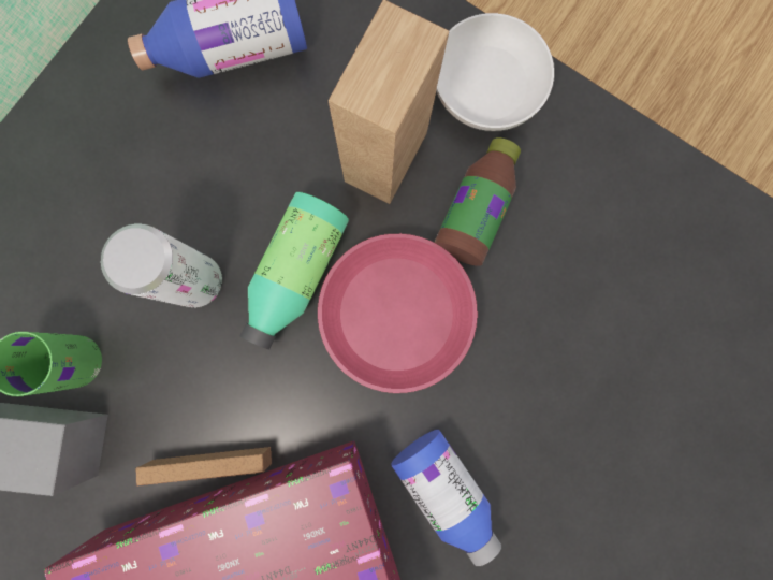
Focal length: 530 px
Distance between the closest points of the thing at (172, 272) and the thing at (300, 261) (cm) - 3 cm
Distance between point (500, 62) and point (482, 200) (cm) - 17 cm
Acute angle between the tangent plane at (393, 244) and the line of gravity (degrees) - 29 deg
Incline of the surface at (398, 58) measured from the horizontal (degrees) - 0 deg
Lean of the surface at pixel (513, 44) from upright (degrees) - 53 deg
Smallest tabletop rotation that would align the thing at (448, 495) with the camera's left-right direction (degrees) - 55 deg
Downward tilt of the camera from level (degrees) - 84 deg
